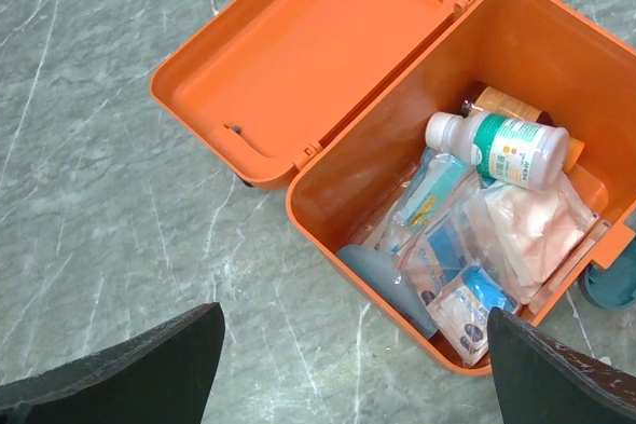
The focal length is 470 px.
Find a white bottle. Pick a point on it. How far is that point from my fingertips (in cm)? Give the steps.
Where the fingertips would meet: pixel (353, 316), depth ≈ 14.9 cm
White bottle: pixel (515, 150), depth ≈ 31.4 cm
Ahead = object depth - fingertip depth = 31.4 - 14.9 = 16.5 cm
Right of the fingertips ≈ 10.3 cm
Down from the fingertips ≈ -9.3 cm
Distance = √(ahead² + right² + down²) = √(16.5² + 10.3² + (-9.3)²) = 21.6 cm
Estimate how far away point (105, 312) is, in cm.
39.6
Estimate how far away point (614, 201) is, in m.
0.373
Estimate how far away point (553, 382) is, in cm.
9.5
